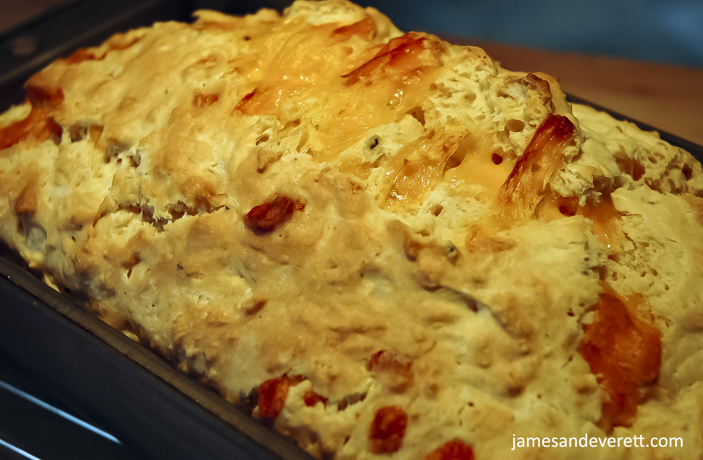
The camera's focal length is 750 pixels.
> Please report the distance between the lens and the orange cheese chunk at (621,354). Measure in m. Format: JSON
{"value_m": 0.158}
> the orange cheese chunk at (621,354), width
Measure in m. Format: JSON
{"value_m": 0.017}
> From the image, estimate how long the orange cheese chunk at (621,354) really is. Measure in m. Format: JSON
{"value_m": 0.029}
